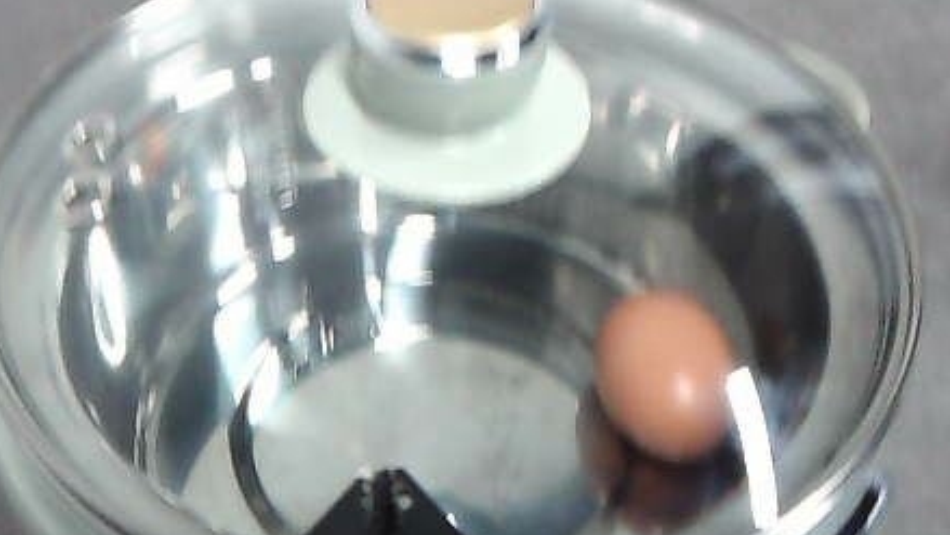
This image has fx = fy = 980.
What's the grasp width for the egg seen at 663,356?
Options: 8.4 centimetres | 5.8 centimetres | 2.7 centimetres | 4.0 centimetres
4.0 centimetres

